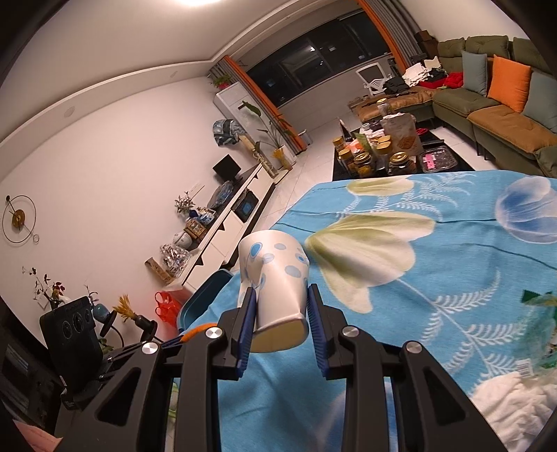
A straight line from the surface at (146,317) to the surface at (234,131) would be 2.65 m long.
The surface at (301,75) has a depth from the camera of 3.41 m.
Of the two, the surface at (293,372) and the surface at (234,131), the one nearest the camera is the surface at (293,372).
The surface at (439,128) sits 1.46 m from the camera.
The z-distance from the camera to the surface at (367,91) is 3.32 m.
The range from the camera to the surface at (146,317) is 1.47 m.
